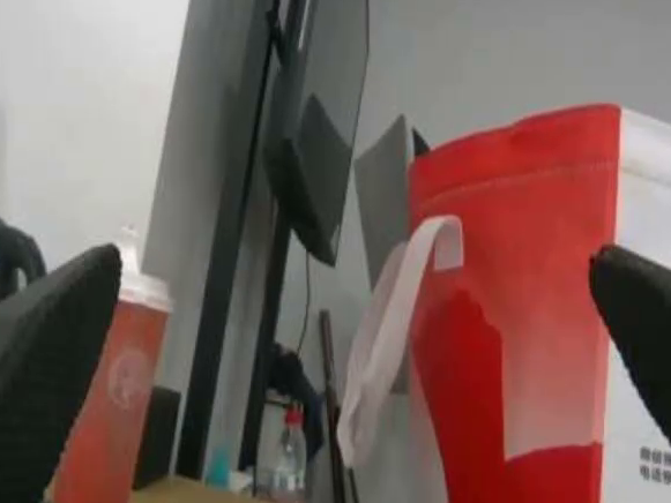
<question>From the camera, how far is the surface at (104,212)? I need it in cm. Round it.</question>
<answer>89 cm</answer>
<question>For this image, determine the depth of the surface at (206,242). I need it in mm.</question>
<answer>1125 mm</answer>
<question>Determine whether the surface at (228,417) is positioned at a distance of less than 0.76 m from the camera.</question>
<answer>No</answer>
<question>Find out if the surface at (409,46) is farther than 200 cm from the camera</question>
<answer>Yes</answer>
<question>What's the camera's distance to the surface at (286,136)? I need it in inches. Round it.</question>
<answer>31 in</answer>
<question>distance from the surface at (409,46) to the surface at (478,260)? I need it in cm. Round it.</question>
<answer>258 cm</answer>
